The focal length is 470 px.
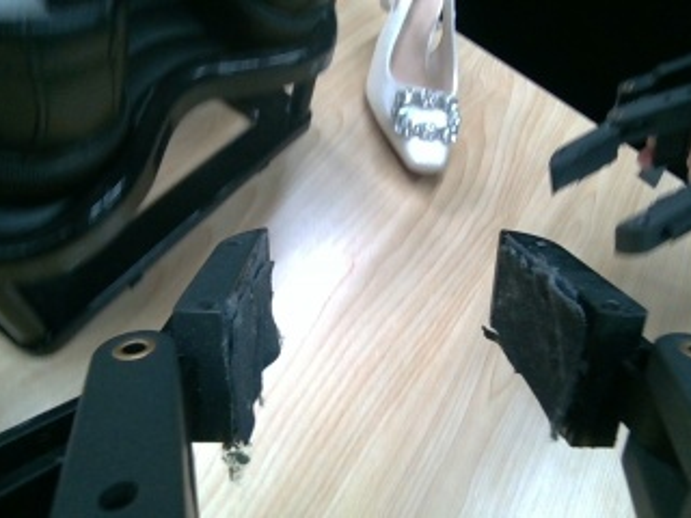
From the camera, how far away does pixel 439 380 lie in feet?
1.021

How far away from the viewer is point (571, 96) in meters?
1.208

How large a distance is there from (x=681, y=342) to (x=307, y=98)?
340 millimetres

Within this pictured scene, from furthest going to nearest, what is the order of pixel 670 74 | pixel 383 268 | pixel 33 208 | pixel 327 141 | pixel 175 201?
pixel 327 141, pixel 383 268, pixel 175 201, pixel 670 74, pixel 33 208

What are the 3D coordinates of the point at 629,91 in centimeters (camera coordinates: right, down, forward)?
(15.4, -9.1, 25.5)

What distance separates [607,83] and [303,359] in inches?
46.64

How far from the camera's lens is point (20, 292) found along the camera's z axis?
0.692 feet

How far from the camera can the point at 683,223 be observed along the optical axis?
0.214 m

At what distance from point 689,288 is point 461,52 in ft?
1.057

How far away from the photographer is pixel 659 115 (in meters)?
0.244

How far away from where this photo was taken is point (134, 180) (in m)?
0.202

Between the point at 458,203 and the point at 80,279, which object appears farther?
the point at 458,203

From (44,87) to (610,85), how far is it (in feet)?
4.289

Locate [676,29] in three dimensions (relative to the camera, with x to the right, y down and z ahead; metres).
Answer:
(0.704, -0.489, 1.001)

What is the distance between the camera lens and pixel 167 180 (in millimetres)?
332

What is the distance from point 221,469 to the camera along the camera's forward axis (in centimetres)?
25.2

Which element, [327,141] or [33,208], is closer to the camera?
[33,208]
